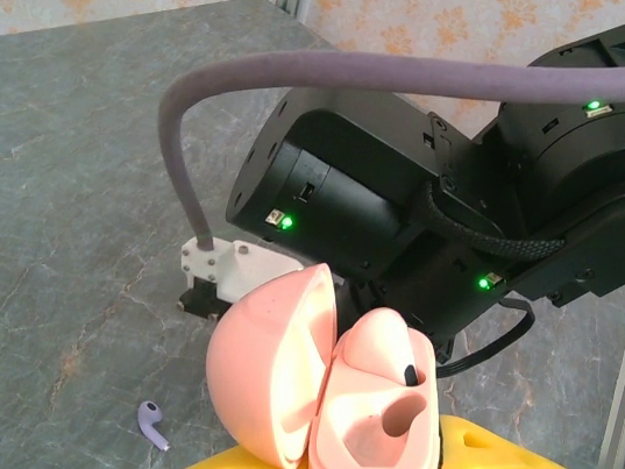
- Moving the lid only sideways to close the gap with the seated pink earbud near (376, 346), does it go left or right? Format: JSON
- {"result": "right"}
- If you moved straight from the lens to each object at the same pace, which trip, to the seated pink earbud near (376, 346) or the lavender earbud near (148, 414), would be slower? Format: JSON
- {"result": "the lavender earbud"}
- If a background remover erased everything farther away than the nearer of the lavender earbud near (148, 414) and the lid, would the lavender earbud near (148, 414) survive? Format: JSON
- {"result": "no"}
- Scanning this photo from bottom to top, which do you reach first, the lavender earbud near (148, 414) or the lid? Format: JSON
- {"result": "the lavender earbud"}
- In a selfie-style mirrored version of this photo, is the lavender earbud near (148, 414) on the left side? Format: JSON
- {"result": "no"}
